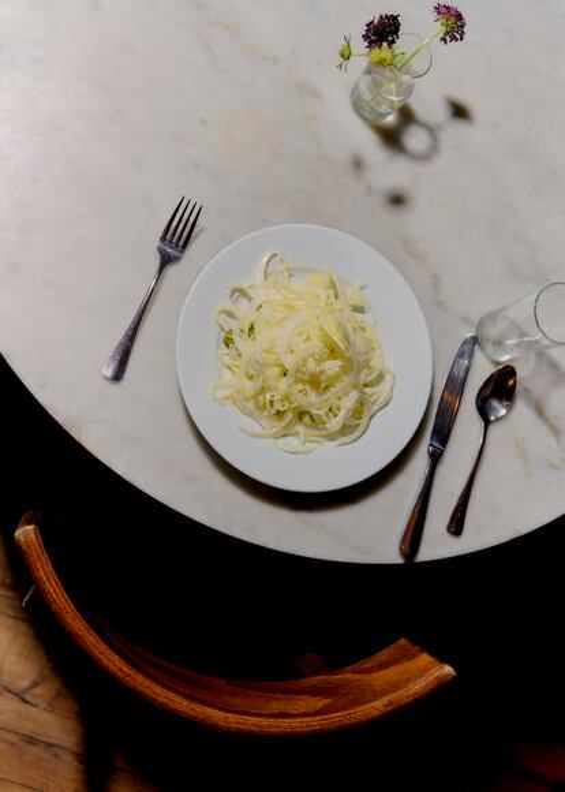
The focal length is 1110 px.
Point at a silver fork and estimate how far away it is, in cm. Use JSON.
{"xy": [165, 257], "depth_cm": 106.5}
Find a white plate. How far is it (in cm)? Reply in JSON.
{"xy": [392, 336], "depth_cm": 105.7}
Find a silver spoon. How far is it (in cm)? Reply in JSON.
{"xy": [489, 414], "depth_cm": 109.0}
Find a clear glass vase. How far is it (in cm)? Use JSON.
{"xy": [389, 82], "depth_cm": 111.3}
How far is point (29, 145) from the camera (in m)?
1.06
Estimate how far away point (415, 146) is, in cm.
114.7
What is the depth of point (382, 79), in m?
1.11
